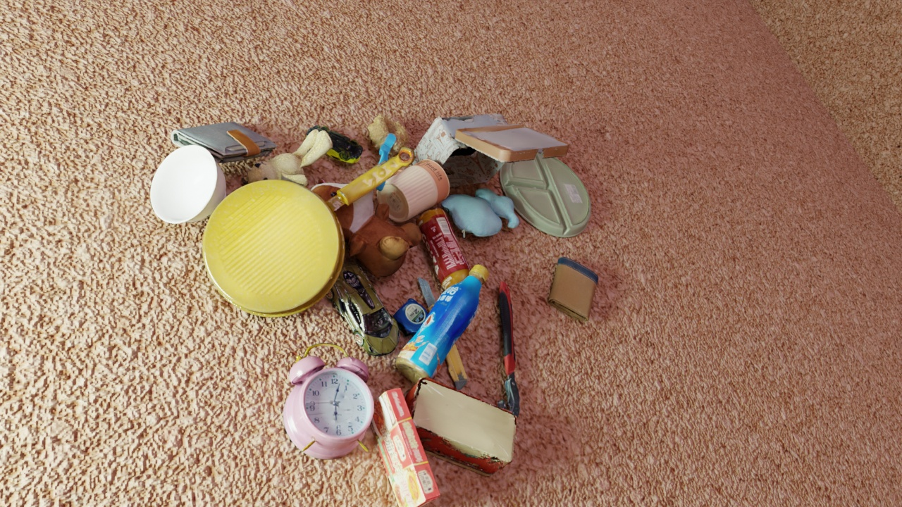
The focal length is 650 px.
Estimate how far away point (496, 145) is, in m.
1.13
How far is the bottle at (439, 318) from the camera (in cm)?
101.2
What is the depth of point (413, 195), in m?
1.11
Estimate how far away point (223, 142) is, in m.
1.00
